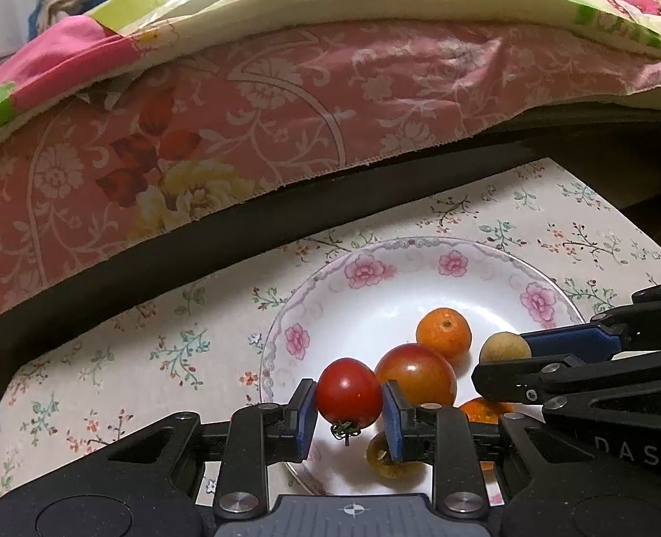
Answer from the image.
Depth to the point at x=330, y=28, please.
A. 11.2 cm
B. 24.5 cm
B.
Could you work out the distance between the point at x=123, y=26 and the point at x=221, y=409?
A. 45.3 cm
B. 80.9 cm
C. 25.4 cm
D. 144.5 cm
C.
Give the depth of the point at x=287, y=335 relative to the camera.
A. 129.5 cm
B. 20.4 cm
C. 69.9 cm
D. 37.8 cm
B.
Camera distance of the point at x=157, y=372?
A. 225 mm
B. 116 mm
A.
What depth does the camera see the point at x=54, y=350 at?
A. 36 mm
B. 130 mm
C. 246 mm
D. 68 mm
C.
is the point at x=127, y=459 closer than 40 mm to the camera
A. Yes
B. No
B.
